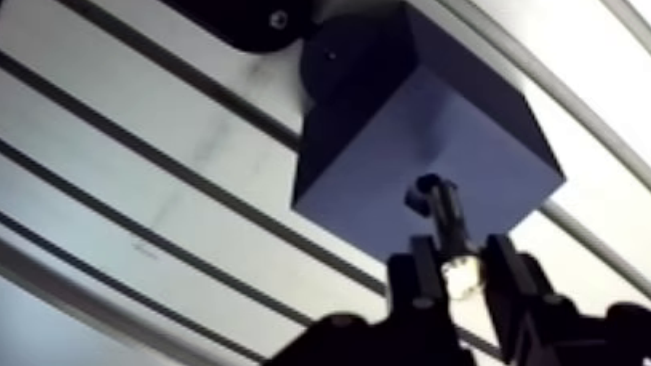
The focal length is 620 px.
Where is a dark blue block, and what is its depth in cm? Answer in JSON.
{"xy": [416, 115], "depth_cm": 20.5}
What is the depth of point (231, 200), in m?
0.319
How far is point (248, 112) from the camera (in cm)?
28.9
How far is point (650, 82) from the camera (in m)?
0.270
